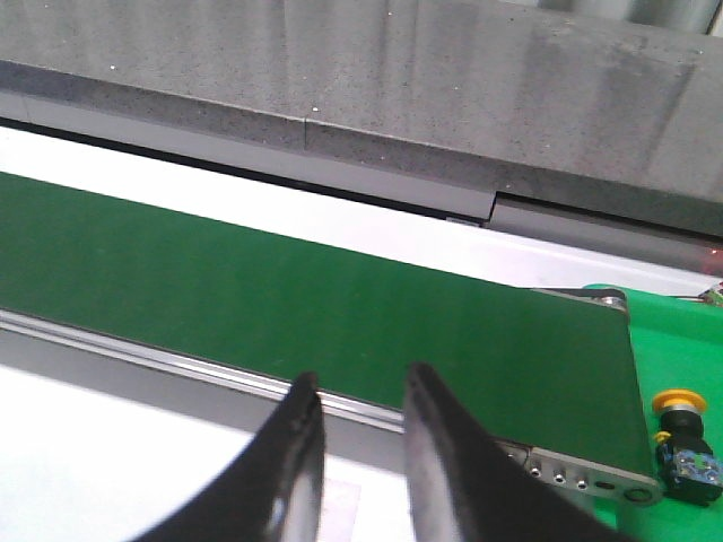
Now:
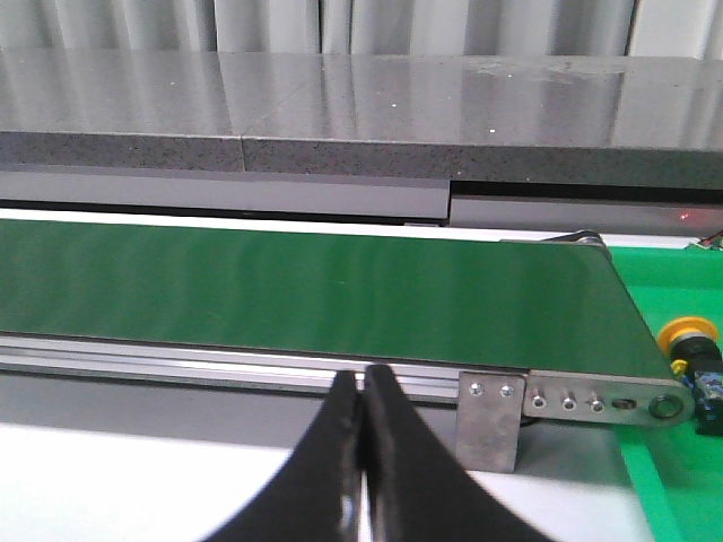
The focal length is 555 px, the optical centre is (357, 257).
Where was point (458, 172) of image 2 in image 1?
[506, 185]
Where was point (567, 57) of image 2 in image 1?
[646, 26]
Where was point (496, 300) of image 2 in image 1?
[517, 362]
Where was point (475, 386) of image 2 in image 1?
hidden
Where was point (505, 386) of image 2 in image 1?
[510, 454]
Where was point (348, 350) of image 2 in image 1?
[385, 399]
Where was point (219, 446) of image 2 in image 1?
hidden
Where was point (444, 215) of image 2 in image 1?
[486, 216]
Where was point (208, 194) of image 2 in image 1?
[266, 162]
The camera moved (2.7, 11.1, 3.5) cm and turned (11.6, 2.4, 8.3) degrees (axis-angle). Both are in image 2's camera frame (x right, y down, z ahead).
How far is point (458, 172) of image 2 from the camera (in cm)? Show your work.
Match in image 1: (506, 185)
Lens distortion: small
Without the rotation = (506, 185) rotated by (-11.6, -2.4, -8.3) degrees = (476, 279)
Disparity in y = 279 - 172 = 107 px
Pixels from centre = 279 - 257 = 22 px
Depth = (focal length * move down - pixels from centre * move ahead) / disparity = (555 * 11.1 - 22 * 3.5) / 107 = (6160.5 - 77) / 107 = 6083.5 / 107 = 56.9 cm
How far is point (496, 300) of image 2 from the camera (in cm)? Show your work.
Match in image 1: (517, 362)
Lens distortion: small
Without the rotation = (517, 362) rotated by (-11.6, -2.4, -8.3) degrees = (523, 458)
Disparity in y = 458 - 300 = 158 px
Pixels from centre = 458 - 257 = 201 px
Depth = (focal length * move down - pixels from centre * move ahead) / disparity = (555 * 11.1 - 201 * 3.5) / 158 = (6160.5 - 703.5) / 158 = 5457 / 158 = 34.5 cm
